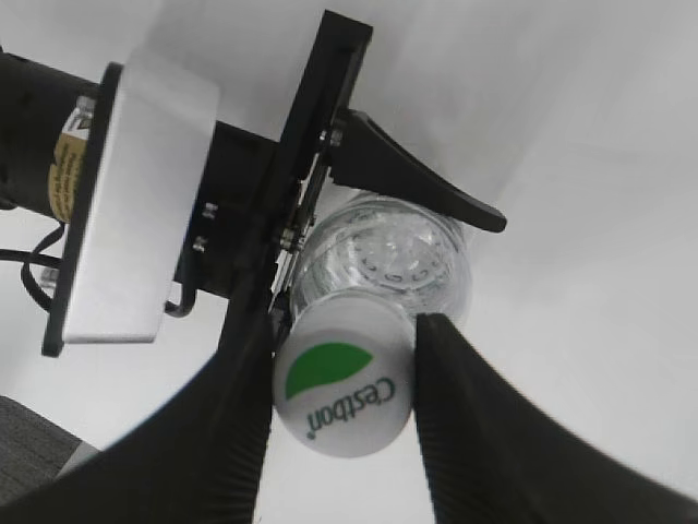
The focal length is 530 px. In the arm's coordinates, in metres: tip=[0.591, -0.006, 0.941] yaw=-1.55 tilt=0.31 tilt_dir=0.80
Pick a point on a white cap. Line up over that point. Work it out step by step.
White cap: pixel (344, 394)
Where the gripper would land: (346, 354)
Offset right in the image: about 0.002 m
Offset up in the image: about -0.002 m
Image right, in the arm's axes = (cos(yaw), sin(yaw)) = (cos(-1.55), sin(-1.55)) = (0.021, -1.000)
Image up, in the arm's axes = (-sin(yaw), cos(yaw)) = (1.000, 0.021)
Move = offset right * image right + offset up * image up = 0.002 * (0.021, -1.000) + (-0.002) * (1.000, 0.021) = (-0.002, -0.002) m
Goal = tip + move = (0.591, -0.006) + (-0.002, -0.002) = (0.589, -0.008) m
Length of the move = sqrt((-0.002)^2 + (-0.002)^2) = 0.003 m
Already lined up (within 0.02 m)? 0.003 < 0.02, so yes
